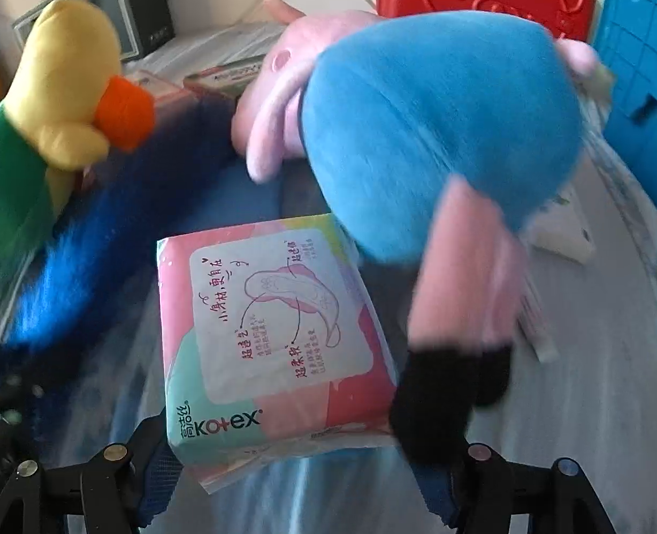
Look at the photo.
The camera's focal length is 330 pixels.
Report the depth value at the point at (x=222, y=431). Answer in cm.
7.4 cm
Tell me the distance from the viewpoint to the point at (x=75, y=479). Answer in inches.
2.1 in
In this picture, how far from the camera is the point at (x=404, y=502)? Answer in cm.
10.7 cm
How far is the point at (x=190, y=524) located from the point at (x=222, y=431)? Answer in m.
0.073 m
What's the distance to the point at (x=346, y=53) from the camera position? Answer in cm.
8.3 cm
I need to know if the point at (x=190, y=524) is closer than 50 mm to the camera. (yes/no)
no
